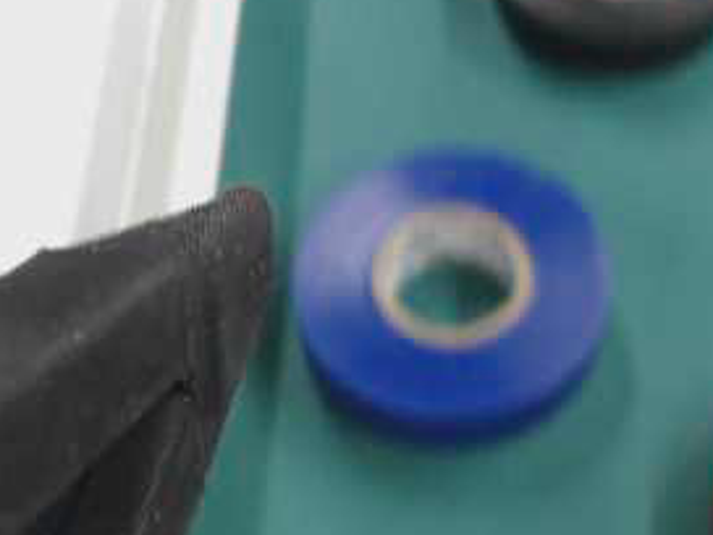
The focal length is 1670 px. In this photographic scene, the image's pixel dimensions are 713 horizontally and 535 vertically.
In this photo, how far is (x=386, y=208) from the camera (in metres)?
0.404

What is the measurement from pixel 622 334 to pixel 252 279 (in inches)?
9.81

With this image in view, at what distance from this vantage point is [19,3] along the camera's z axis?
1.534 feet

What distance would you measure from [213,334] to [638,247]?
276 millimetres

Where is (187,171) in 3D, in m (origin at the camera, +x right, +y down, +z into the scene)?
(-0.038, -0.022, 0.383)

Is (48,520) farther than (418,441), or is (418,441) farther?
(418,441)

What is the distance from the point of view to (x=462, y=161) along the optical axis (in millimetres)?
410

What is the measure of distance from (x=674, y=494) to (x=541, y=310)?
0.169ft

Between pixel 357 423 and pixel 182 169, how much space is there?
7.1 centimetres

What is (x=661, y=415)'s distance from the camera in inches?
15.34

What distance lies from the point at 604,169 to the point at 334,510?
0.381 feet

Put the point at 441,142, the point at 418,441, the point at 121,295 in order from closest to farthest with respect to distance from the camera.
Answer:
the point at 121,295 < the point at 418,441 < the point at 441,142

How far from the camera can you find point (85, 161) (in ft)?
1.427

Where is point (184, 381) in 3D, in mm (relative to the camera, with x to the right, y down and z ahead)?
(-15, 10, 148)

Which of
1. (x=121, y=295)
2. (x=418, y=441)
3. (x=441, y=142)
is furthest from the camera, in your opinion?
(x=441, y=142)

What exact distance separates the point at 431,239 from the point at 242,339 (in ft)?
0.811

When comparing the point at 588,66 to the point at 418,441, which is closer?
the point at 418,441

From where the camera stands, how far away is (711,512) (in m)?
0.375

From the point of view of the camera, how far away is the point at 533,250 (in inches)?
15.56

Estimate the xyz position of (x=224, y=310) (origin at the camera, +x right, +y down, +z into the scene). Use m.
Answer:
(-0.012, 0.004, 0.155)

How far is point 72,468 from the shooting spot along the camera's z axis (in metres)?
0.124

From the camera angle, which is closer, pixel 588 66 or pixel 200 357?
pixel 200 357

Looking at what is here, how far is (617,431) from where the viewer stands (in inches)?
15.28
